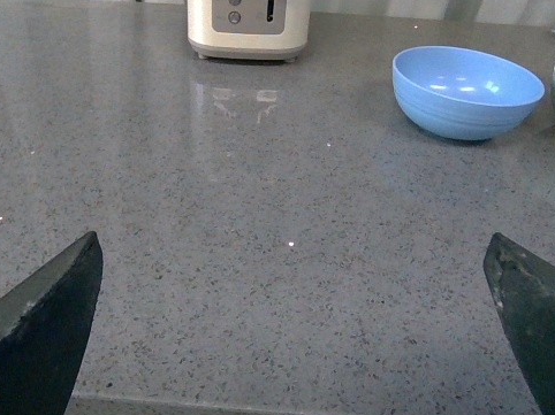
Moving straight along its axis, the tool tip reaches the level of the blue bowl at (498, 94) after 34.4 cm.
The side-to-side move that centers the gripper on the blue bowl is 24.2 cm right.
